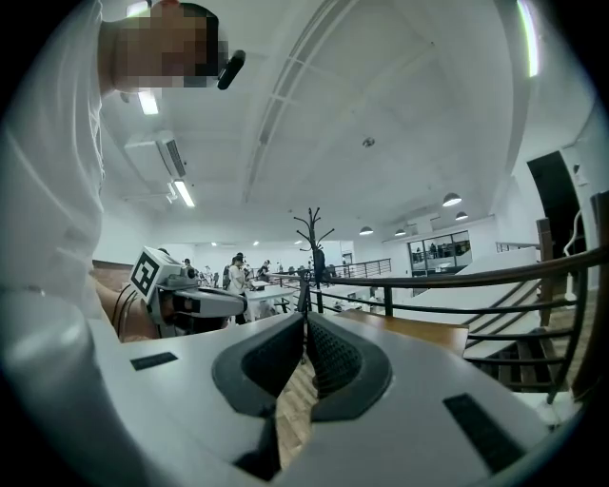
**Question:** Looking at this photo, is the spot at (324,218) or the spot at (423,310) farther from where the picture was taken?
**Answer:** I think the spot at (324,218).

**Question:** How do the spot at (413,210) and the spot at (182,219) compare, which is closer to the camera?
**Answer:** The spot at (182,219), by the look of it.

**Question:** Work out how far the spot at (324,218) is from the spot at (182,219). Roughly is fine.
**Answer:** About 17 feet.

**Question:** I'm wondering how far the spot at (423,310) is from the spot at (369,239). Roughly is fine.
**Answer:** approx 20 feet

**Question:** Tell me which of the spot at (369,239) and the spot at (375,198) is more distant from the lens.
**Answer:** Probably the spot at (369,239).

